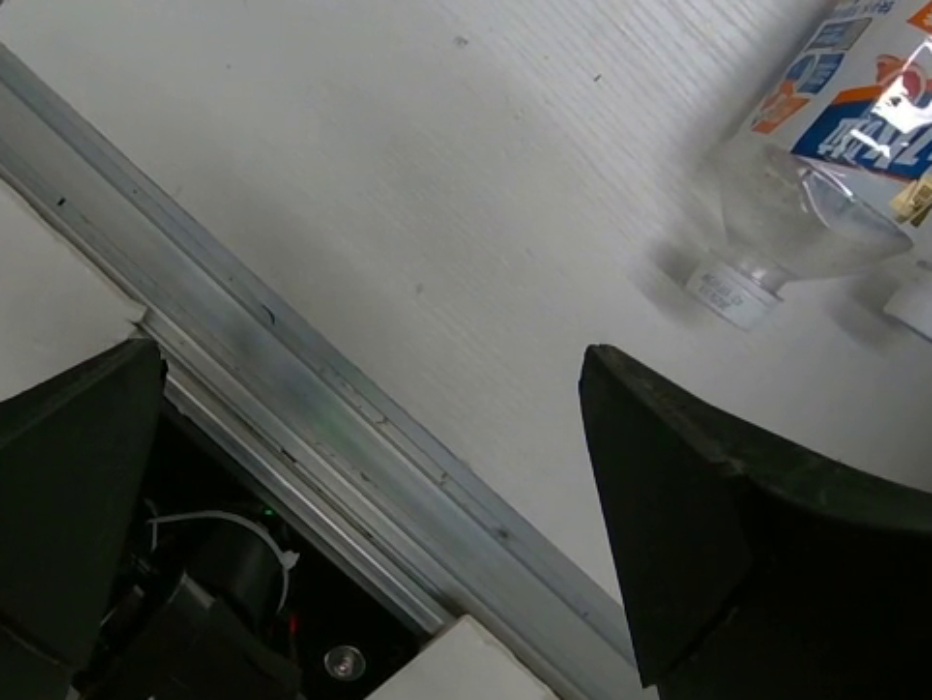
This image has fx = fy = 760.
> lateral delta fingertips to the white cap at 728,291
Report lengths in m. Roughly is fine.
0.13 meters to the right, roughly.
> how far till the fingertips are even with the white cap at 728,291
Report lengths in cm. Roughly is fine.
Still 9 centimeters.
